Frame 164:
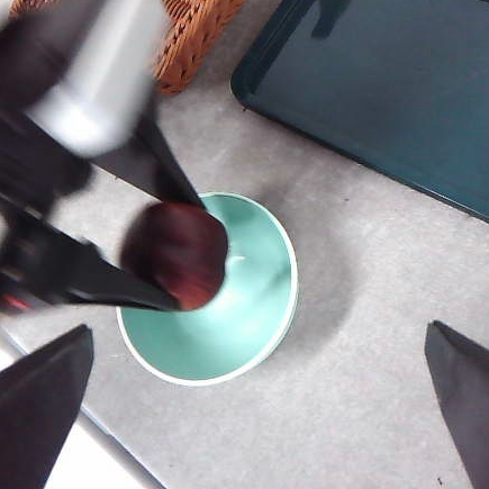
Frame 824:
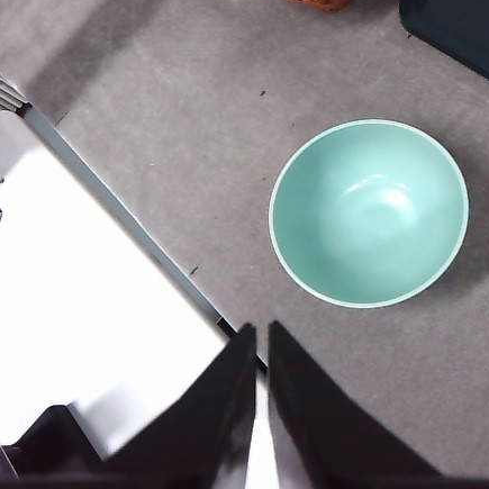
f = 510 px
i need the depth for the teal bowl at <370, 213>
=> about 36.1 centimetres
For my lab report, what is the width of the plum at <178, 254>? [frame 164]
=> about 5.3 centimetres
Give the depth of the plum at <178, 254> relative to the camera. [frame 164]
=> about 23.8 centimetres
